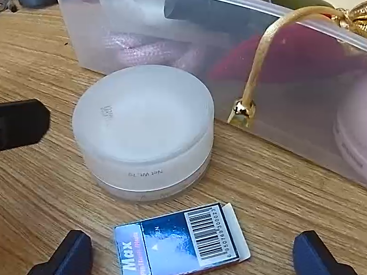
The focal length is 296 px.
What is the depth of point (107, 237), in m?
0.123
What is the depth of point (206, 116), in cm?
12.3
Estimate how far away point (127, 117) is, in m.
0.125
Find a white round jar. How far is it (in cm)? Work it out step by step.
Location: (145, 128)
Edge pixels: (73, 134), (213, 134)
Size in pixels = 213 - 73 = 140 px
Actual size ≈ 6.1 cm
Depth = focal length × actual size / size in pixels = 296 × 6.1 / 140 = 12.9 cm
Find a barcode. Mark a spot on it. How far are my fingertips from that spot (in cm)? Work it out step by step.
Where the fingertips would meet: at (194, 240), depth ≈ 12.9 cm
Barcode: at (210, 235), depth ≈ 11.6 cm
Forward = object depth - fingertip depth = 11.6 - 12.9 = -1.3 cm
Right of the fingertips ≈ 0.6 cm
Down from the fingertips ≈ -0.6 cm
Distance = √(forward² + right² + down²) = √((-1.3)² + 0.6² + (-0.6)²) = 1.6 cm
